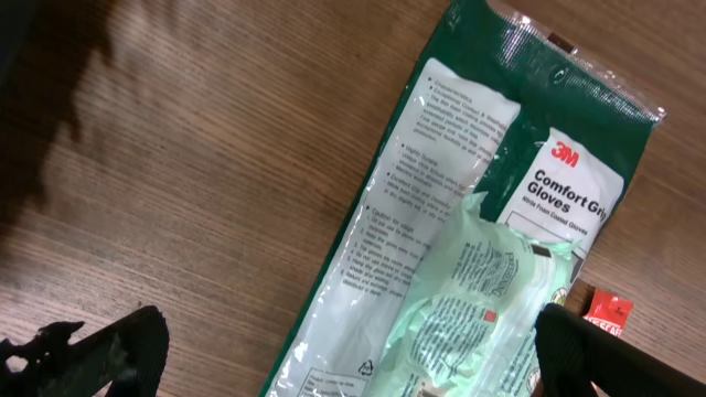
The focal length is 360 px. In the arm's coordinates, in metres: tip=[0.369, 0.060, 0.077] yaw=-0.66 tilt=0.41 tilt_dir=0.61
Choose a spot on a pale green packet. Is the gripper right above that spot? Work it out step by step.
Pale green packet: at (491, 275)
Where the gripper would land: (330, 254)
Gap right in the picture ≈ 0.065 m
Gap up in the picture ≈ -0.002 m
Picture right, in the arm's axes = (cos(yaw), sin(yaw)) = (cos(-0.66), sin(-0.66)) = (0.790, -0.613)
Picture up, in the arm's axes = (-sin(yaw), cos(yaw)) = (0.613, 0.790)
Move = gap right × picture right + gap up × picture up = 0.065 × (0.790, -0.613) + (-0.002) × (0.613, 0.790) = (0.050, -0.041) m
Goal = tip + move = (0.369, 0.060) + (0.050, -0.041) = (0.419, 0.019) m
Length of the move = √(0.050² + (-0.041)²) = 0.065 m
Lined up (within 0.02 m)? 0.065 ≥ 0.02, so no
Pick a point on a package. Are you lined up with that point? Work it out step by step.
Package: at (521, 126)
Where the gripper would land: (330, 254)
Gap right in the picture ≈ 0.095 m
Gap up in the picture ≈ 0.065 m
Picture right, in the arm's axes = (cos(yaw), sin(yaw)) = (cos(-0.66), sin(-0.66)) = (0.790, -0.613)
Picture up, in the arm's axes = (-sin(yaw), cos(yaw)) = (0.613, 0.790)
Move = gap right × picture right + gap up × picture up = 0.095 × (0.790, -0.613) + 0.065 × (0.613, 0.790) = (0.115, -0.007) m
Goal = tip + move = (0.369, 0.060) + (0.115, -0.007) = (0.484, 0.053) m
Length of the move = √(0.115² + (-0.007)²) = 0.115 m
Lined up (within 0.02 m)? 0.115 ≥ 0.02, so no
